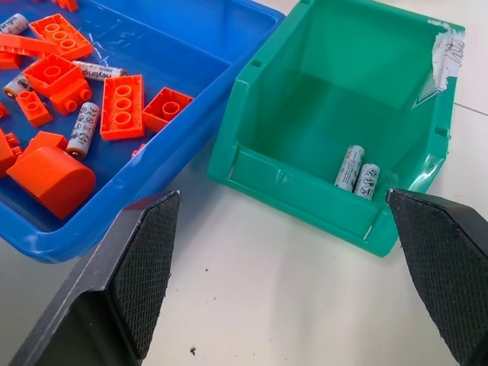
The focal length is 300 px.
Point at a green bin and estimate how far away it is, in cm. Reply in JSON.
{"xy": [305, 106], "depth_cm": 27.5}
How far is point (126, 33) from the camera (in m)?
0.297
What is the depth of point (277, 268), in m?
0.200
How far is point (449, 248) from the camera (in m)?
0.071
